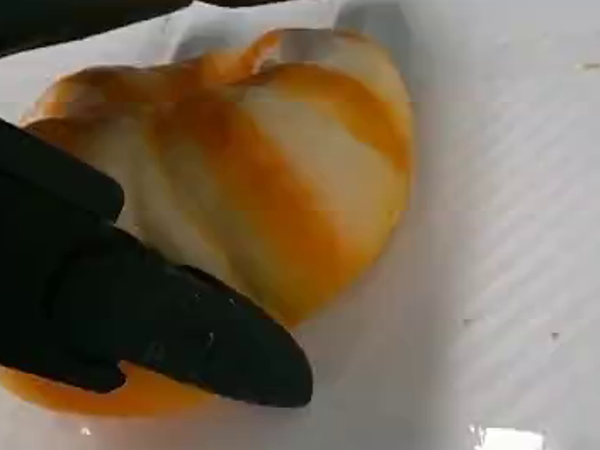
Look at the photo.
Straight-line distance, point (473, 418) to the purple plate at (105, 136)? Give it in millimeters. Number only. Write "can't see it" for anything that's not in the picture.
can't see it

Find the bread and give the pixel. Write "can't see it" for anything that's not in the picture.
(254, 182)

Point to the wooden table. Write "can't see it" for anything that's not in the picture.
can't see it

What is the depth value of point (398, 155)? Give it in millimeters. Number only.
142

